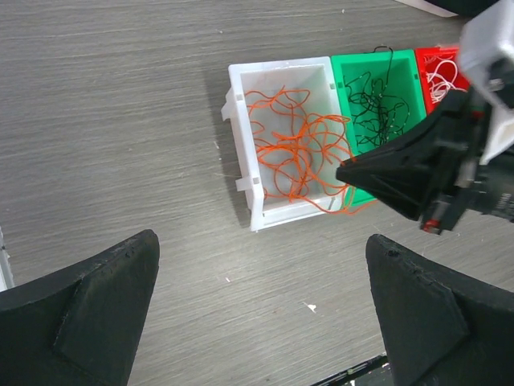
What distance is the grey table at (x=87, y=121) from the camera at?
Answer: It's 39 centimetres away.
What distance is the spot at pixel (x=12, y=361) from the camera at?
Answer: It's 7 centimetres away.
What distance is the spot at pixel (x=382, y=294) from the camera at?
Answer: It's 12 centimetres away.
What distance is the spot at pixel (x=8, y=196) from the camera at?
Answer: It's 37 centimetres away.
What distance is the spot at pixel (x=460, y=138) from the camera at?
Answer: It's 21 centimetres away.
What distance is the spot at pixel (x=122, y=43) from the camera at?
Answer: It's 41 centimetres away.
